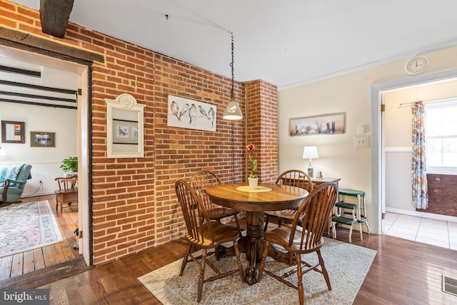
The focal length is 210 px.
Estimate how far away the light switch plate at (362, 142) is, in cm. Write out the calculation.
Edge pixels: (354, 141), (369, 141)
Real size ≈ 21.8 cm
Size in pixels = 369 − 354 = 15 px
Distance from the camera = focal length × real size ÷ size in pixels = 210 × 21.8 ÷ 15 = 305.2 cm
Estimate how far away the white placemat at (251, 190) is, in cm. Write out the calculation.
Edge pixels: (236, 188), (272, 189)
Real size ≈ 39.4 cm
Size in pixels = √((272 − 236)² + (189 − 188)²) = 36 px
Distance from the camera = focal length × real size ÷ size in pixels = 210 × 39.4 ÷ 36 = 229.8 cm
